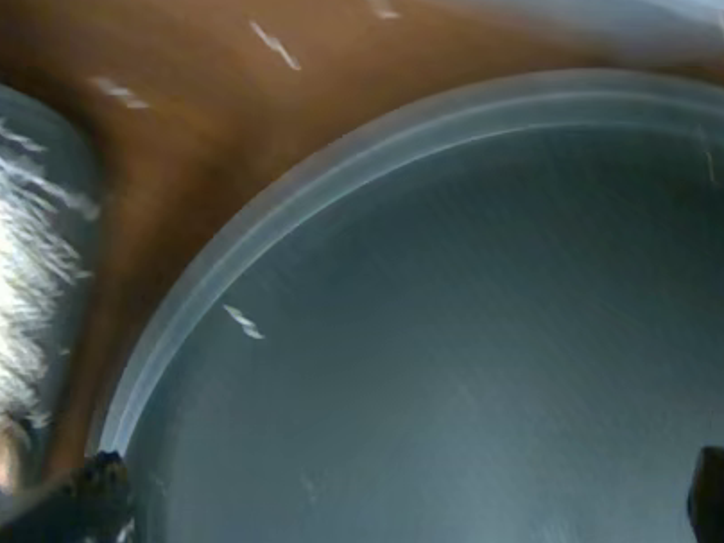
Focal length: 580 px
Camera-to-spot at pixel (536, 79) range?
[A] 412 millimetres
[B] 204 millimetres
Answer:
[B] 204 millimetres
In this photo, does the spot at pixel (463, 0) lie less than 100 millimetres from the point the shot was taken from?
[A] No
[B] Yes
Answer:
[A] No
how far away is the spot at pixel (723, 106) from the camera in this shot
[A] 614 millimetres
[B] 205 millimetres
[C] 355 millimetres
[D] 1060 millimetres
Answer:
[B] 205 millimetres
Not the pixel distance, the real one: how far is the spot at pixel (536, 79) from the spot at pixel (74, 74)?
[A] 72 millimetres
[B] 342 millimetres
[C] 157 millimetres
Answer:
[C] 157 millimetres
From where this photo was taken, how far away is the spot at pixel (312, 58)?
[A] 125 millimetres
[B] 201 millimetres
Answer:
[B] 201 millimetres
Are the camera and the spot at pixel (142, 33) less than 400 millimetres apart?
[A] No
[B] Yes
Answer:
[B] Yes
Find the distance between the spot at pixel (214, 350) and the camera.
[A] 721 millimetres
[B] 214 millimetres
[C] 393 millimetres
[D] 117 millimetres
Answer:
[B] 214 millimetres
